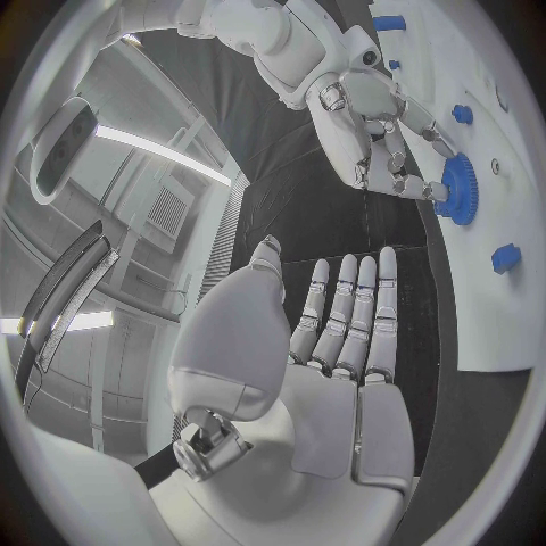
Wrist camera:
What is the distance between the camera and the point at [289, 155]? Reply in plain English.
In this image, the depth of the point at [289, 155] is roughly 1.22 m.
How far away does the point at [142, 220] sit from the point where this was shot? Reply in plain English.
Looking through the camera, the point at [142, 220] is about 1.60 m away.
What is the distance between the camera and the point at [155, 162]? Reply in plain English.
Seen from the camera, the point at [155, 162] lies at a depth of 1.63 m.
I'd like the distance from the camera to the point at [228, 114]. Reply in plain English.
In camera coordinates, the point at [228, 114] has a depth of 0.99 m.
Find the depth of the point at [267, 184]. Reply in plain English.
The camera depth at the point at [267, 184] is 1.37 m.
